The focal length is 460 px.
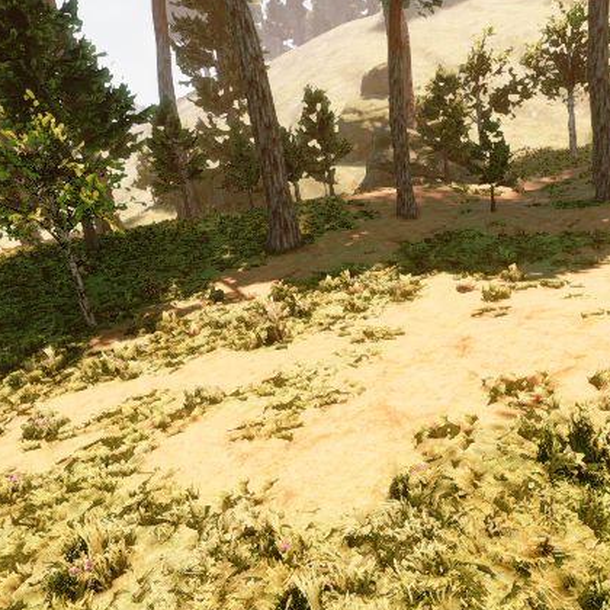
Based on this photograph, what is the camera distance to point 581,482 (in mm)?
3376

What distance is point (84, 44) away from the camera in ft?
59.1

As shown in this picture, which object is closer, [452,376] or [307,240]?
[452,376]

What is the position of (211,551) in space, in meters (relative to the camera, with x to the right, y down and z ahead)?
(-0.72, 1.94, 3.82)

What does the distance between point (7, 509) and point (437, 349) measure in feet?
18.7

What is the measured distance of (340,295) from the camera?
11929 mm

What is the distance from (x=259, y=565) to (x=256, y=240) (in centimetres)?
1477

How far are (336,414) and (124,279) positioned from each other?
12.2 meters

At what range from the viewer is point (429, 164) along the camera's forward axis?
91.7 ft

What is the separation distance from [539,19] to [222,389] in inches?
2525

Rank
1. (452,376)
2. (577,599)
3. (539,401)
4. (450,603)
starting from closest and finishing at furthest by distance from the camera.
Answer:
(577,599)
(450,603)
(539,401)
(452,376)

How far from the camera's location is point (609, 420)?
4.06 meters

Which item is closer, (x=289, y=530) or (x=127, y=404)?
(x=289, y=530)

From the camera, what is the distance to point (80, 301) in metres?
12.8

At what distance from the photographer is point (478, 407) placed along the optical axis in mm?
4990

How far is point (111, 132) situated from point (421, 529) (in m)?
18.9

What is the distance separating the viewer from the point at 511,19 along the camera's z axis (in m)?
55.6

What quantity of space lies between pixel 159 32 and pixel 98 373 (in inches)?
1191

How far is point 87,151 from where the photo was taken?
59.2ft

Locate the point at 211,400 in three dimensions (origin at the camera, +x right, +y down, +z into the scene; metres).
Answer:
(-1.34, 1.38, 6.99)

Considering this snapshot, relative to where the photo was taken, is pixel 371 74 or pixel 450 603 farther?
pixel 371 74

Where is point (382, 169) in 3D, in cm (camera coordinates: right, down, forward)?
(511, -883, 2948)

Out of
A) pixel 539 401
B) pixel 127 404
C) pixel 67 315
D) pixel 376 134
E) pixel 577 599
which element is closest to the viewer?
pixel 577 599
